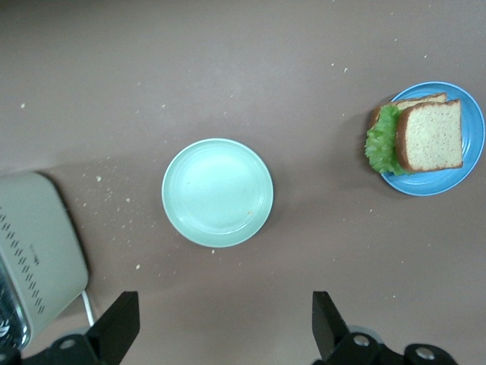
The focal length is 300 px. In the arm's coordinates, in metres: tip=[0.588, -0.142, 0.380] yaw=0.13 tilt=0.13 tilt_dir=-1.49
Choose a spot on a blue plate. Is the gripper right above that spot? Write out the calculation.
Blue plate: pixel (216, 184)
Where the gripper would land: (240, 174)
Gap right in the picture ≈ -0.044 m
Gap up in the picture ≈ -0.016 m
Picture right, in the arm's axes = (cos(yaw), sin(yaw)) = (cos(0.13), sin(0.13)) = (0.992, 0.130)
Picture up, in the arm's axes = (-sin(yaw), cos(yaw)) = (-0.130, 0.992)
Move = gap right × picture right + gap up × picture up = -0.044 × (0.992, 0.130) + (-0.016) × (-0.130, 0.992) = (-0.042, -0.022) m
New position = tip + move = (0.588, -0.142) + (-0.042, -0.022) = (0.546, -0.164) m
Distance to move = √((-0.042)² + (-0.022)²) = 0.047 m
Lined up (within 0.02 m)? 0.047 ≥ 0.02, so no
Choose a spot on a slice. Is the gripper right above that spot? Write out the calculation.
Slice: pixel (429, 138)
Where the gripper would land: (240, 174)
Gap right in the picture ≈ 0.297 m
Gap up in the picture ≈ 0.062 m
Picture right, in the arm's axes = (cos(yaw), sin(yaw)) = (cos(0.13), sin(0.13)) = (0.992, 0.130)
Picture up, in the arm's axes = (-sin(yaw), cos(yaw)) = (-0.130, 0.992)
Move = gap right × picture right + gap up × picture up = 0.297 × (0.992, 0.130) + 0.062 × (-0.130, 0.992) = (0.287, 0.100) m
New position = tip + move = (0.588, -0.142) + (0.287, 0.100) = (0.875, -0.042) m
Distance to move = √(0.287² + 0.100²) = 0.304 m
Lined up (within 0.02 m)? 0.304 ≥ 0.02, so no
